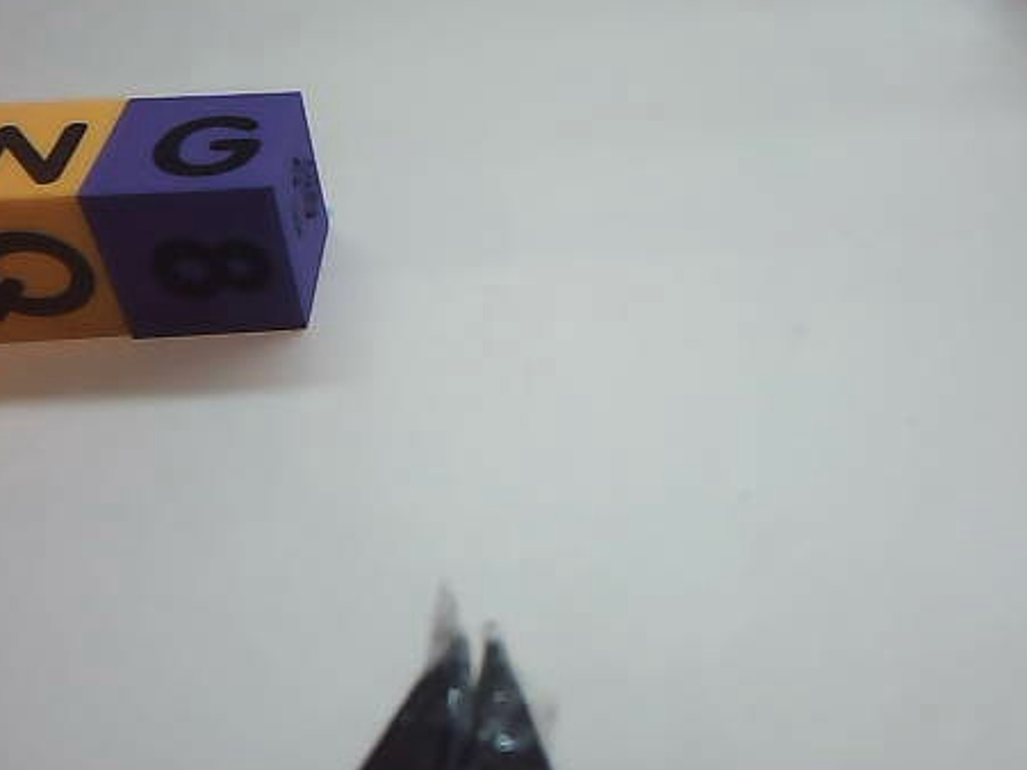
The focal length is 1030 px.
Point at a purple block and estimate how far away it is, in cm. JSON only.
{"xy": [203, 192], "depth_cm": 27.0}
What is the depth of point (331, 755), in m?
0.205
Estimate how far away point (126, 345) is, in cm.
29.8
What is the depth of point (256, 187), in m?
0.272
